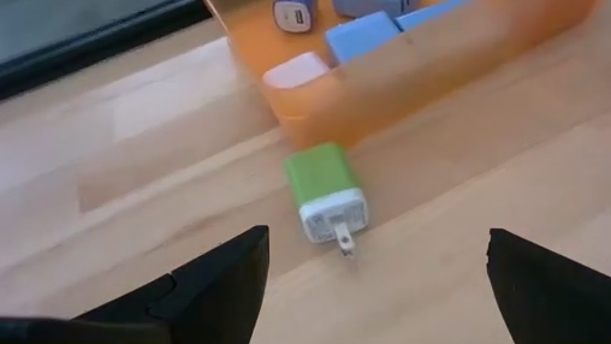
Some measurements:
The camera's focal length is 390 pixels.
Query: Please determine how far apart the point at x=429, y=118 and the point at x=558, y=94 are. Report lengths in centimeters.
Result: 8.0 centimeters
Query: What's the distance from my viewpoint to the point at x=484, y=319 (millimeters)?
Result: 169 millimeters
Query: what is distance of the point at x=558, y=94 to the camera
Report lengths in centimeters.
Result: 22.5 centimeters
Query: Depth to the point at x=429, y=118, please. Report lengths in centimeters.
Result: 23.6 centimeters
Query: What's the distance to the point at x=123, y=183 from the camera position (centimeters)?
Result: 25.7 centimeters
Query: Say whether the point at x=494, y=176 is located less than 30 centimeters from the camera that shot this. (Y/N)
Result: Y
